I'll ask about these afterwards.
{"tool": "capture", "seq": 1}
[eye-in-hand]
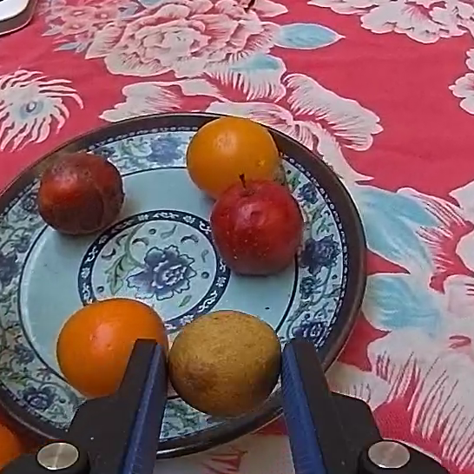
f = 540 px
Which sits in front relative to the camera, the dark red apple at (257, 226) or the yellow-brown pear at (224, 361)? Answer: the yellow-brown pear
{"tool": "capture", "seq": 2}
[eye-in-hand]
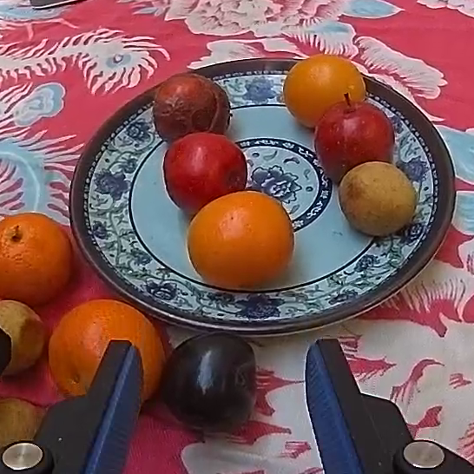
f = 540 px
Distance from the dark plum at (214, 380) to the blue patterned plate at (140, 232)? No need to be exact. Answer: 3in
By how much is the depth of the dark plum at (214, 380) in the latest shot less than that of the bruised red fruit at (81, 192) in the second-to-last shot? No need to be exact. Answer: 2in
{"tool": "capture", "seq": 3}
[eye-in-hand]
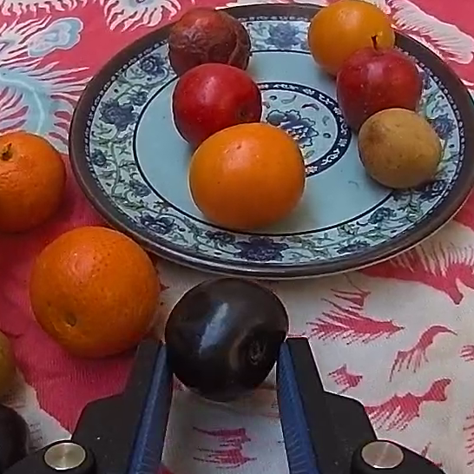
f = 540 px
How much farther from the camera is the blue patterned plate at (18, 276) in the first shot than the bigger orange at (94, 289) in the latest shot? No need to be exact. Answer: 3in
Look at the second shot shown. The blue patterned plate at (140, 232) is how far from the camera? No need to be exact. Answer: 8in
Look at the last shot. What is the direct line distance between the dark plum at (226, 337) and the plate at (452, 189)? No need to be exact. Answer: 4in
